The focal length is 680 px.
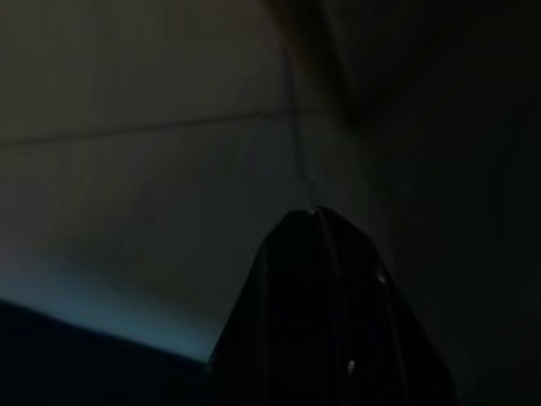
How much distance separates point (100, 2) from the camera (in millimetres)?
861

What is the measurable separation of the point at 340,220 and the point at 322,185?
2.290ft

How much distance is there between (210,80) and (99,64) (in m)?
0.14

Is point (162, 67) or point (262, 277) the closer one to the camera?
point (262, 277)

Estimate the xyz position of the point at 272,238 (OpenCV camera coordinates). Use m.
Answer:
(0.000, 0.005, 0.104)

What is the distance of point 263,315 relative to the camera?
0.09m

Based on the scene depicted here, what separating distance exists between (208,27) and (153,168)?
199 mm

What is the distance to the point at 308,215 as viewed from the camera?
102 mm

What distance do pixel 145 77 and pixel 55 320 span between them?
310mm

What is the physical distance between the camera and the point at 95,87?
0.84 meters

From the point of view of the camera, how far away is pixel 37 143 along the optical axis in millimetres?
822

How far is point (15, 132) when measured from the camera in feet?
2.71

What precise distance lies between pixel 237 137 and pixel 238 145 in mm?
11

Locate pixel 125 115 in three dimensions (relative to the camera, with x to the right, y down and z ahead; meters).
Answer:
(-0.179, -0.108, 0.830)

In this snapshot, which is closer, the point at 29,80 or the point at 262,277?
the point at 262,277

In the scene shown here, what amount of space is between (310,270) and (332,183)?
27.90 inches

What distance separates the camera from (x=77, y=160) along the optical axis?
818 millimetres

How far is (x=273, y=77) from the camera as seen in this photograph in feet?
2.75

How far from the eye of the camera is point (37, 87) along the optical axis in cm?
83.8

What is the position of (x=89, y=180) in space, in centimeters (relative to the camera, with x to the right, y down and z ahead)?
(-21.8, -2.8, 81.2)
